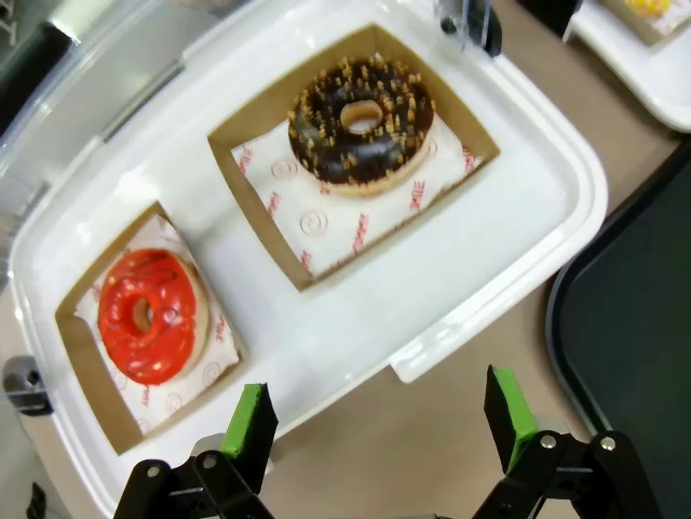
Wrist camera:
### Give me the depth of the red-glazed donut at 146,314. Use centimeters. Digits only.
25.0

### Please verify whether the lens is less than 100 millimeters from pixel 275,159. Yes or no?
No.

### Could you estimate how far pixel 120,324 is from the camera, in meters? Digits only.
0.236

